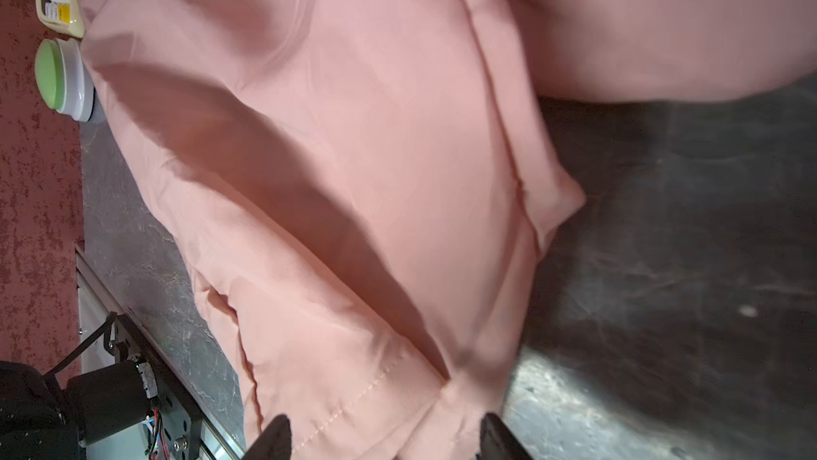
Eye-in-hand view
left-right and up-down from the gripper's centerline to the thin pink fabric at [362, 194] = 5 mm left, then 50 mm up
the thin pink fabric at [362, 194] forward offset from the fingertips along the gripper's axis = 57 mm
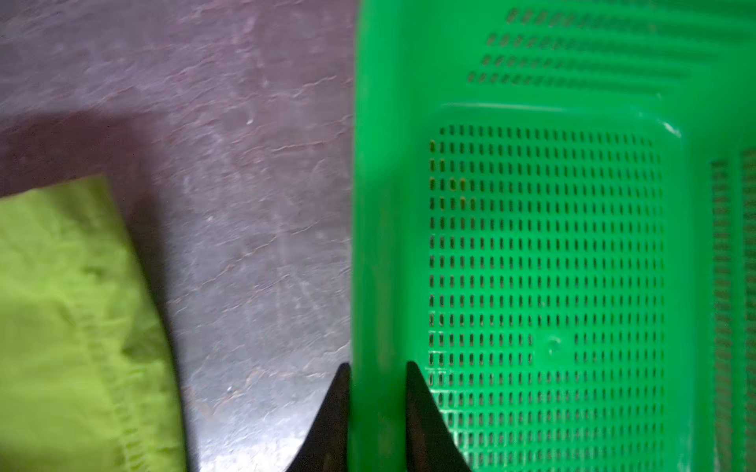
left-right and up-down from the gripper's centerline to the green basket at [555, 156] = 120 mm right, then 50 mm up
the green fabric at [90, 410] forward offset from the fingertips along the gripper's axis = 22 mm
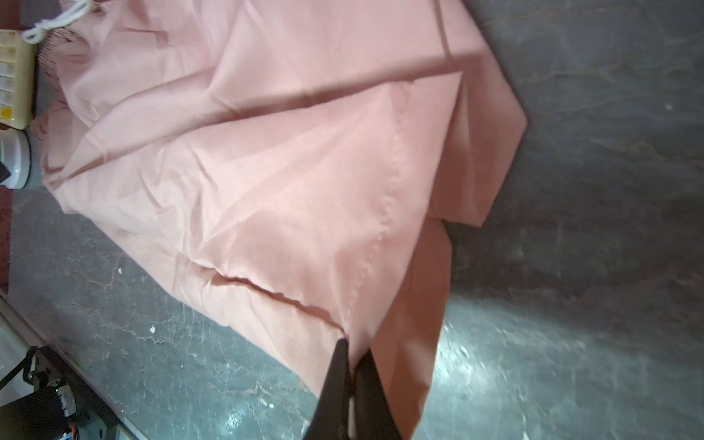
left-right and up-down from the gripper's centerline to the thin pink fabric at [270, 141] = 43 mm left, then 59 mm up
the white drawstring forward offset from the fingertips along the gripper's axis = 255 mm
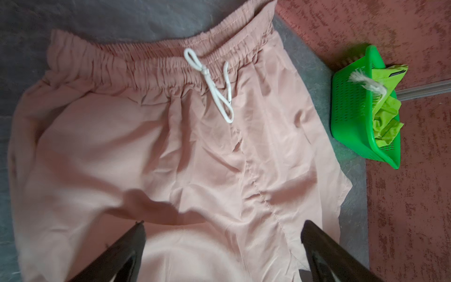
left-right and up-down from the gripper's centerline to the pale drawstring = 37 mm left, then 83 mm up
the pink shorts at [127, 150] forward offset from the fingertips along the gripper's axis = 73 mm
